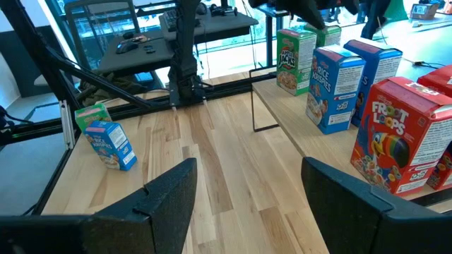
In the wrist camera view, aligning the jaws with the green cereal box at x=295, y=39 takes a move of 4.3 inches to the right and 2.4 inches up.
